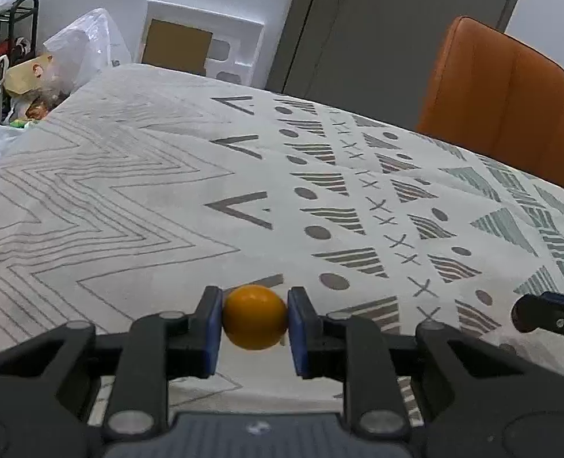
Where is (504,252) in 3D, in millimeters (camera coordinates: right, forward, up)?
(198, 345, -24)

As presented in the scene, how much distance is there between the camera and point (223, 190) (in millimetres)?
296

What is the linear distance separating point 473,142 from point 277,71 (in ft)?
3.540

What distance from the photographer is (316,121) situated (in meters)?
0.437

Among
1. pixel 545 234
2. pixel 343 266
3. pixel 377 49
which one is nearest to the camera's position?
pixel 343 266

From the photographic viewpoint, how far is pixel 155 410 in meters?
0.064

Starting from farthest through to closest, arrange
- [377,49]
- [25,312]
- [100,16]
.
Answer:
[377,49], [100,16], [25,312]

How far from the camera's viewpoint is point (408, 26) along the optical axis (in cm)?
153.1

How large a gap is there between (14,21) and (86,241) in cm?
152.7

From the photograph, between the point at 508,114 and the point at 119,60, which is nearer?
the point at 508,114

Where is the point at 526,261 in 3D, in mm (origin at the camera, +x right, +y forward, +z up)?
(226, 349, -34)

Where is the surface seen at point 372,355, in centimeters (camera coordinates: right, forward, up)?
(1.9, 8.6, -2.7)

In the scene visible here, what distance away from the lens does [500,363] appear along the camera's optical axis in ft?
0.263

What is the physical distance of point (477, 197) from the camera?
1.368 ft

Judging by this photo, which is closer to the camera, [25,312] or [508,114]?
[25,312]

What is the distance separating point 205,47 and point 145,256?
4.864 feet

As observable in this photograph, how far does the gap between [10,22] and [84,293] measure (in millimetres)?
1563

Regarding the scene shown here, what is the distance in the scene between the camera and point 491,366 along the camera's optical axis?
0.269ft

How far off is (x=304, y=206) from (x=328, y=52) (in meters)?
1.464

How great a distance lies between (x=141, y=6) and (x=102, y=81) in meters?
1.327

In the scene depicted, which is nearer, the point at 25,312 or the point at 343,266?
the point at 25,312

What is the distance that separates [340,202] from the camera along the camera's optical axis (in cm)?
32.9

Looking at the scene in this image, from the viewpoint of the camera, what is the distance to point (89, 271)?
205mm
